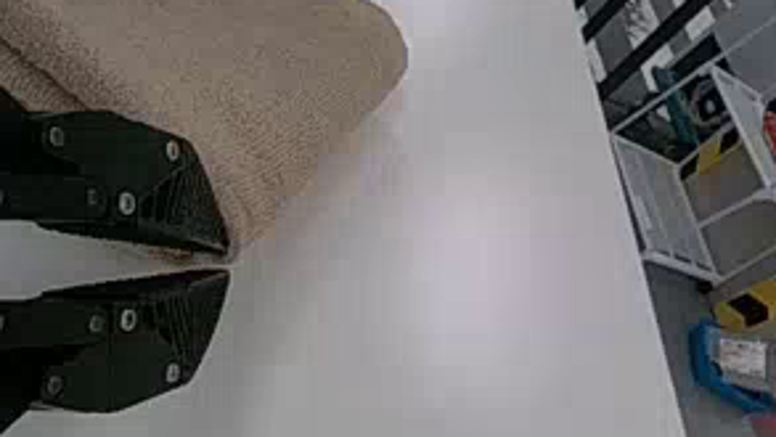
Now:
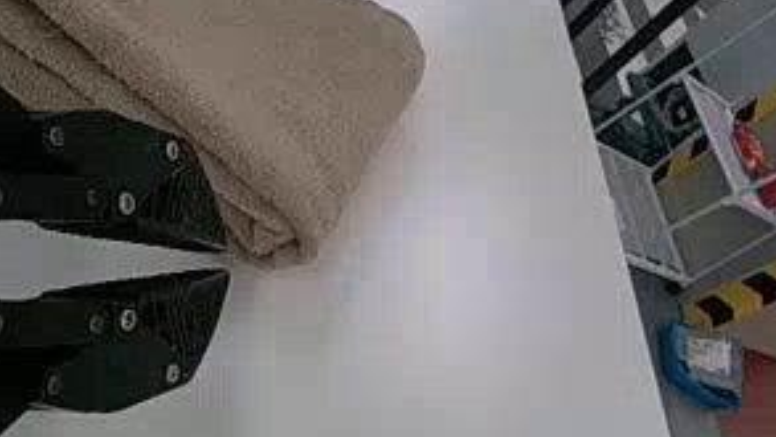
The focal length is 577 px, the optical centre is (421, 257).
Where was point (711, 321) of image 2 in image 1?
[744, 321]
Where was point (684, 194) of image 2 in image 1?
[714, 190]
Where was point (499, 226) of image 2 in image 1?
[497, 224]
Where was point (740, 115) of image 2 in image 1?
[772, 106]
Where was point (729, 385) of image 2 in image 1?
[765, 387]
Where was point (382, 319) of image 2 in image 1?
[361, 327]
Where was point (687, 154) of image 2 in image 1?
[716, 149]
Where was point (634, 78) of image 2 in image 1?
[659, 71]
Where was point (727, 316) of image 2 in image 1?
[761, 316]
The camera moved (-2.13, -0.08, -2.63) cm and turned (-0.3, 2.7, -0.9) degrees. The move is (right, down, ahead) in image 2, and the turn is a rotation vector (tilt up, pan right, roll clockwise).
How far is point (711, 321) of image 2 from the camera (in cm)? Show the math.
Match in image 1: (744, 321)
Lens distortion: small
Without the rotation = (744, 321) rotated by (0.3, -2.7, 0.9) degrees = (708, 321)
Parallax in x = 708 - 711 = -3 px, too small to triangulate
Depth ≈ 211.0 cm
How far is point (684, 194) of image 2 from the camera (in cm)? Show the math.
Match in image 1: (714, 190)
Lens distortion: small
Without the rotation = (714, 190) rotated by (0.3, -2.7, 0.9) degrees = (682, 193)
Parallax in x = 682 - 684 = -2 px, too small to triangulate
Depth ≈ 228.4 cm
